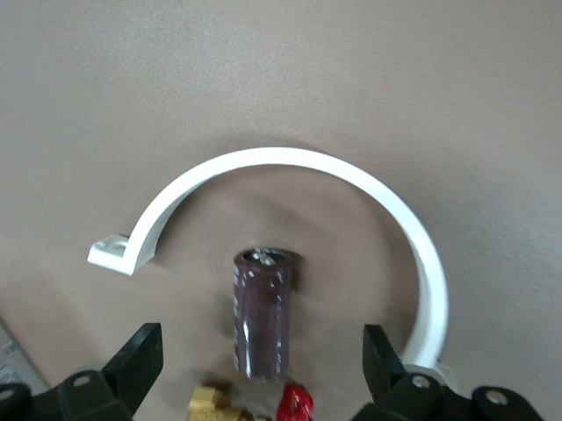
To center the gripper on the red valve @ <297, 403>, go left or right? Tell me briefly.
Looks like right.
Robot, is the dark brown cylindrical capacitor @ <262, 269> under 8 cm from your finger tips?
yes
From the tips of the fingers, how far forward along the approach axis is the red valve @ <297, 403>? Tell me briefly.
The red valve @ <297, 403>: 0.9 cm.
In the gripper's camera frame: up or down to point at the red valve @ <297, 403>? Tell me briefly.
It has to go down to point at the red valve @ <297, 403>.
